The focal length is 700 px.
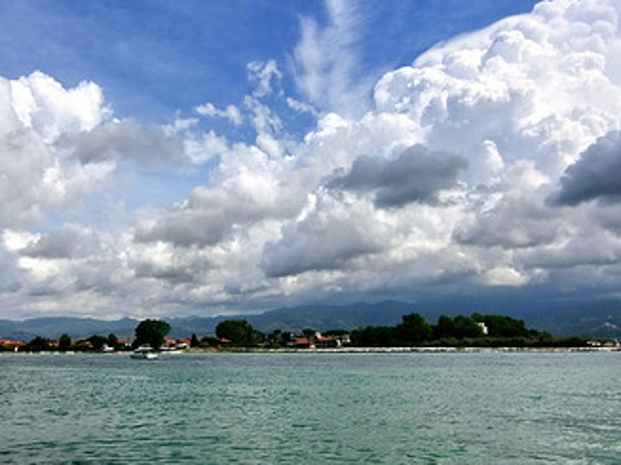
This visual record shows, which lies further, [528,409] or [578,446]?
[528,409]

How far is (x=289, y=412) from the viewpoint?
2057 inches

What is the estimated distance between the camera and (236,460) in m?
30.6

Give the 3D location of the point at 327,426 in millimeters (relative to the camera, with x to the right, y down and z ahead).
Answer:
(1012, 11986, 43177)

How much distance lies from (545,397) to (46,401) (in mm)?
46426

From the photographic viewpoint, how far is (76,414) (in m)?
52.9

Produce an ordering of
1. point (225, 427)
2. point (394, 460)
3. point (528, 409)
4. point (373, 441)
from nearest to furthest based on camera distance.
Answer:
point (394, 460), point (373, 441), point (225, 427), point (528, 409)

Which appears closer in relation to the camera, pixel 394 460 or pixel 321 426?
pixel 394 460

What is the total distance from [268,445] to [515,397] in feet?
114

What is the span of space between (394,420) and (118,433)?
17.2 metres

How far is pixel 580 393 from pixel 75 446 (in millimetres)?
49538

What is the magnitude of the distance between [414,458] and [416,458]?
79mm

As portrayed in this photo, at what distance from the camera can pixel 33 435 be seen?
40.4 m

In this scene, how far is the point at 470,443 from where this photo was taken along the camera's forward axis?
3423 cm

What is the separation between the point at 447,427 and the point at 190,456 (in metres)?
15.9

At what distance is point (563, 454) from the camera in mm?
30507

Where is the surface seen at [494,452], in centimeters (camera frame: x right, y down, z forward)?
(805, 973, 3113)

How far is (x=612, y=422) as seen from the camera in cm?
4305

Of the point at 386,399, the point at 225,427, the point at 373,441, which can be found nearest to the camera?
the point at 373,441

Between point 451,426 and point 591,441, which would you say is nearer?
point 591,441

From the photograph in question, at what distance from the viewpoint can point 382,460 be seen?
29.7 metres

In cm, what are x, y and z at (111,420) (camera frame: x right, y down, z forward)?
(-1407, 1333, 4885)

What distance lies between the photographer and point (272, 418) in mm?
48373
